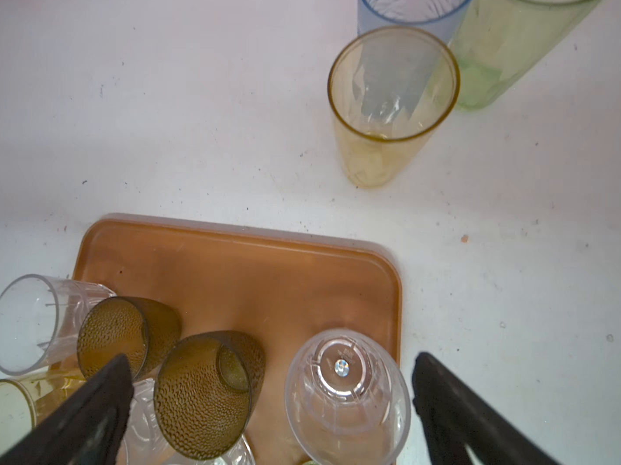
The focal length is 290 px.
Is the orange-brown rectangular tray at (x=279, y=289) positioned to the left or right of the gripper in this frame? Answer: For the orange-brown rectangular tray, it's right.
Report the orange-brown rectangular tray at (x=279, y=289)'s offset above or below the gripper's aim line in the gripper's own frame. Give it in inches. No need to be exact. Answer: Move the gripper 5 inches down.
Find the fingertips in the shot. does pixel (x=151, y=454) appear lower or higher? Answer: In the shot, pixel (x=151, y=454) appears lower than the fingertips.
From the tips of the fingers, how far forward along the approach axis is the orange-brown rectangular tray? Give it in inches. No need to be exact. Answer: Approximately 7 inches.
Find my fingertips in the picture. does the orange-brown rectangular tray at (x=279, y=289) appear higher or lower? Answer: In the picture, the orange-brown rectangular tray at (x=279, y=289) appears higher than the fingertips.
